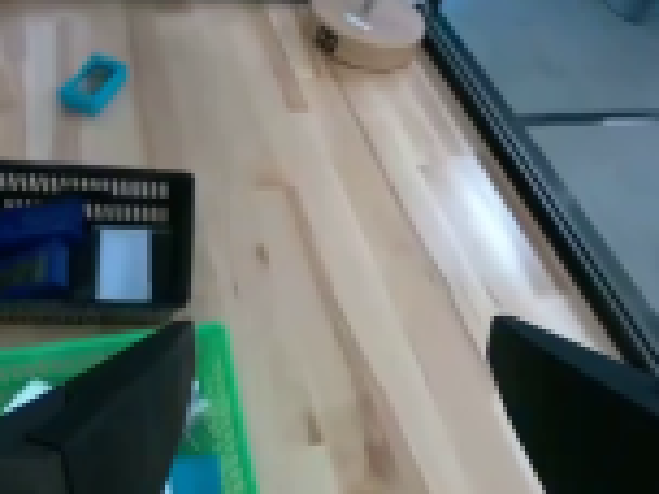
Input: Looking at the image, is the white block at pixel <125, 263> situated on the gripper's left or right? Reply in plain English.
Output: Easy: left.
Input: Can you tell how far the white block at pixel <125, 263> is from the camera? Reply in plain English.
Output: Close to 35.7cm.
